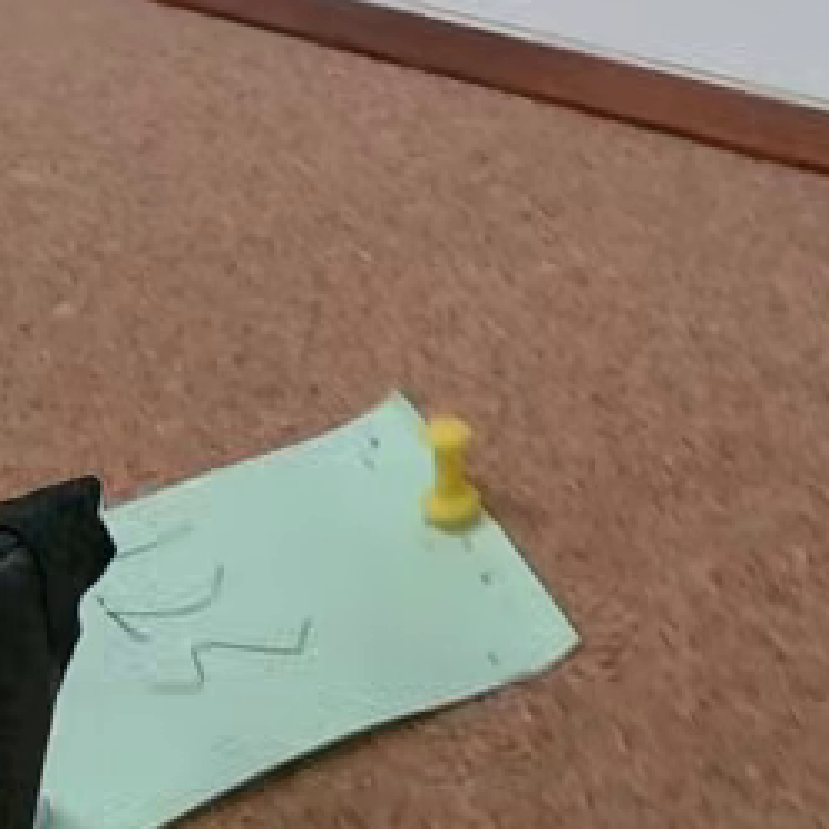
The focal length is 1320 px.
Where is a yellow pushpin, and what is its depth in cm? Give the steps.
Location: (456, 469)
Opposite edges: (452, 416), (452, 529)
Apparent span = 529 − 416 = 113 px
Real span ≈ 1.5 cm
Depth = focal length × real span ÷ apparent span = 1320 × 1.5 ÷ 113 = 17.5 cm
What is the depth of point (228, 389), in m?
0.198
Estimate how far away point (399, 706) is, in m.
0.152
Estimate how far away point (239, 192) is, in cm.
23.9
